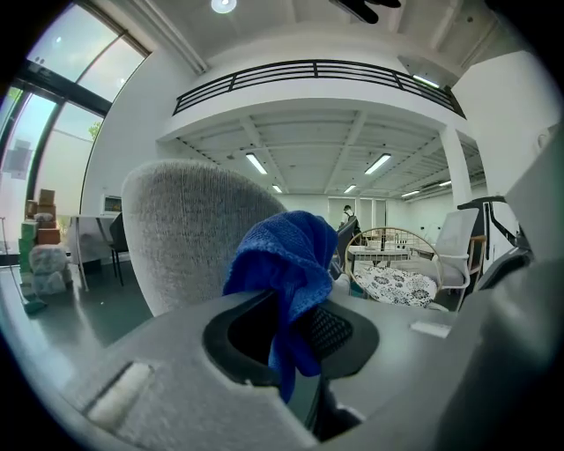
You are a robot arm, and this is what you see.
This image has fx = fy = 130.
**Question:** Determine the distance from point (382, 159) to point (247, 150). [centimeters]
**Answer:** Around 309.7 cm

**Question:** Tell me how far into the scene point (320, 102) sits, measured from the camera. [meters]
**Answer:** Around 1.316 m

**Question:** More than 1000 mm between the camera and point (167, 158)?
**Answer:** Yep

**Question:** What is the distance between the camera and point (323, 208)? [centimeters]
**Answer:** Around 491.5 cm

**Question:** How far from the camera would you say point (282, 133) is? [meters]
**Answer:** Around 2.382 m

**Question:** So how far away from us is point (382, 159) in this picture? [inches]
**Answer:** Around 94.0 in

